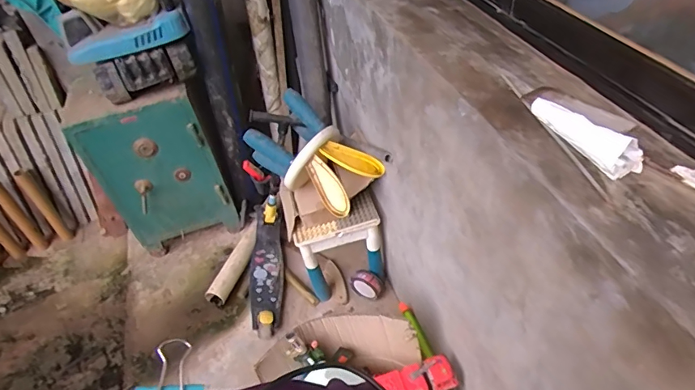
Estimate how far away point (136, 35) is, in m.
1.373
